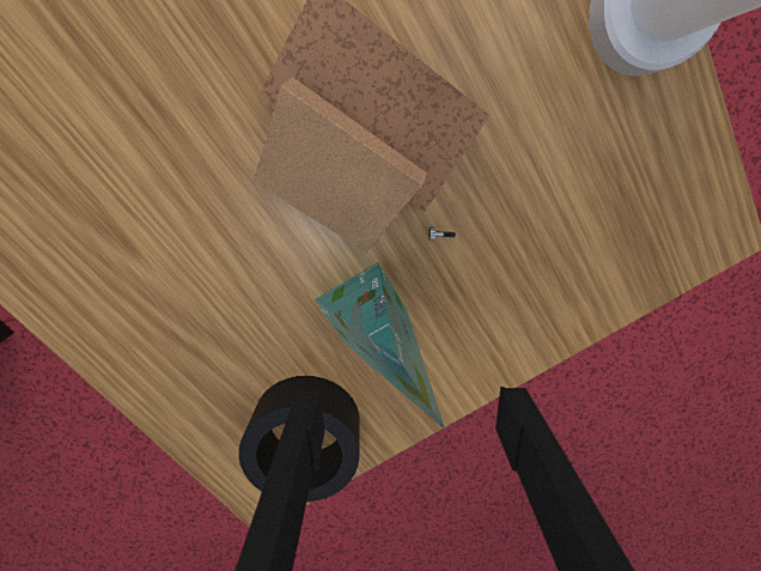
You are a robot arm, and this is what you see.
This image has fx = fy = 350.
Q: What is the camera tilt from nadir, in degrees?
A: 18
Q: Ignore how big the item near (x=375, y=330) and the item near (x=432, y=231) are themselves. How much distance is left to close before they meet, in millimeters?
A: 47
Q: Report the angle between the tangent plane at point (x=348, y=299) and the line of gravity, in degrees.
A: 0
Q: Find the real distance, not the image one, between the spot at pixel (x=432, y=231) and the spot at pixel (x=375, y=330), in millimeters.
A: 134
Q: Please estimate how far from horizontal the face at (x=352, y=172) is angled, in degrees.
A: 36
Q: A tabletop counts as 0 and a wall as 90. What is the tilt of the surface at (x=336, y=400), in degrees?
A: 90
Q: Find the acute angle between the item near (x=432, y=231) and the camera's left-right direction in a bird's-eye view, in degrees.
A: 3
